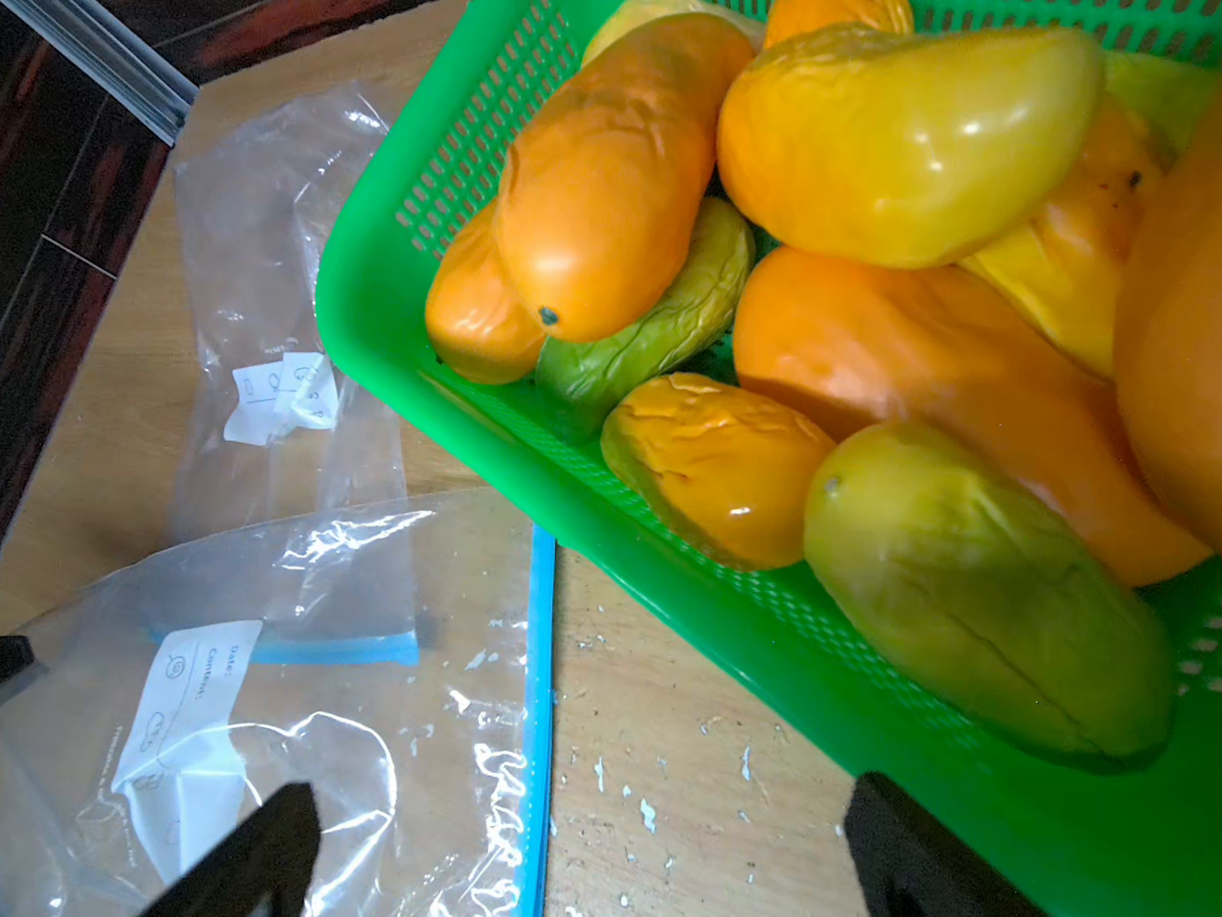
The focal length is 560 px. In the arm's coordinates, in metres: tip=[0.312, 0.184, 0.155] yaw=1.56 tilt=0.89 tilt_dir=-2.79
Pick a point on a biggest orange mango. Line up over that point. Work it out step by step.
Biggest orange mango: pixel (611, 156)
Where the gripper would land: (721, 755)
Offset right in the picture ≈ -0.002 m
Offset up in the picture ≈ 0.177 m
Picture right, in the arm's axes = (cos(yaw), sin(yaw)) = (cos(1.56), sin(1.56)) = (0.011, 1.000)
Picture up, in the arm's axes = (-sin(yaw), cos(yaw)) = (-1.000, 0.011)
Move = offset right × picture right + offset up × picture up = -0.002 × (0.011, 1.000) + 0.177 × (-1.000, 0.011) = (-0.177, 0.000) m
Target = tip + move = (0.312, 0.184) + (-0.177, 0.000) = (0.135, 0.184) m
Distance to move = √((-0.177)² + 0.000²) = 0.177 m
Already lined up (within 0.02 m)? 0.177 ≥ 0.02, so no
